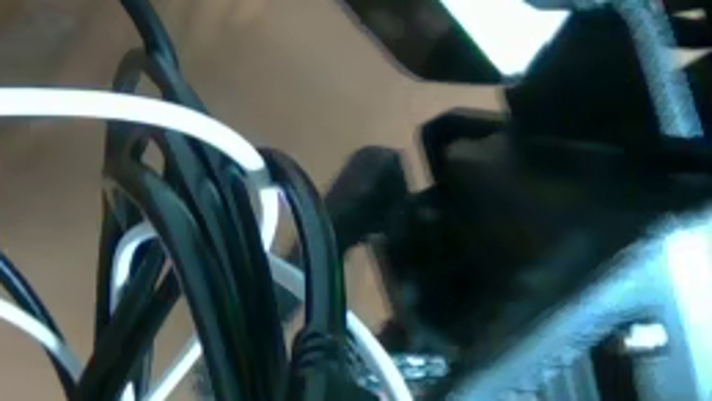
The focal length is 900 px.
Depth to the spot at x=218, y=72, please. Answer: 48.6 cm
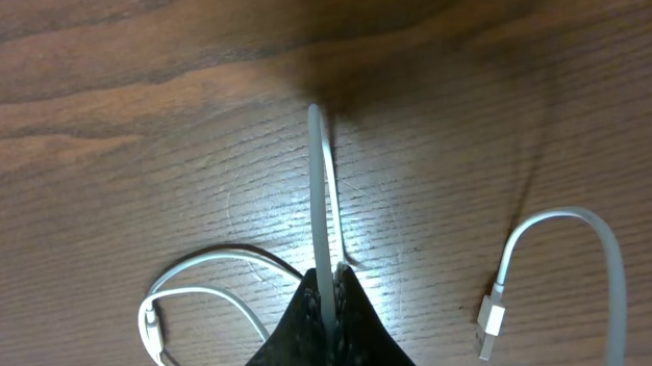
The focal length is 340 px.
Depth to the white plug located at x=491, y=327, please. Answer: 16.5 cm
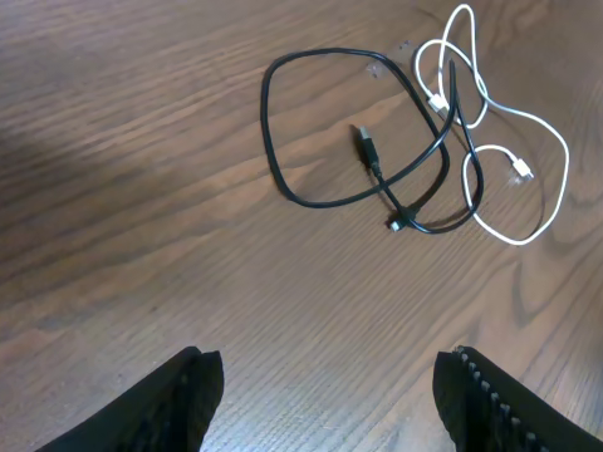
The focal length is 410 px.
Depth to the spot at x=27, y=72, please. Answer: 25.2 cm
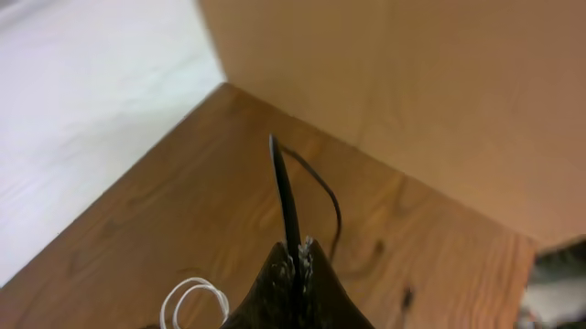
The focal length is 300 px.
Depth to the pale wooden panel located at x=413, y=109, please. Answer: 49.8 cm
